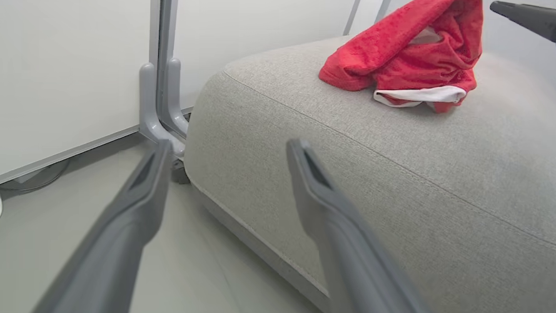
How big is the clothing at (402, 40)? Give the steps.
Physical size ≈ 13.8 cm
Endpoints: (394, 106), (408, 3)
Apparent size = √((408 - 394)² + (106 - 3)²) = 104 px
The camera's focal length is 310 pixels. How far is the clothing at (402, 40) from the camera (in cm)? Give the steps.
Distance from the camera = focal length × physical size / apparent size = 310 × 13.8 / 104 = 41.1 cm
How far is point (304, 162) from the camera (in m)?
0.087
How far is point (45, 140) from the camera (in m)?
0.604
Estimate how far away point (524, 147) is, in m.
0.374
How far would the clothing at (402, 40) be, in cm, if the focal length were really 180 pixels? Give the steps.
Distance from the camera = focal length × physical size / apparent size = 180 × 13.8 / 104 = 23.9 cm
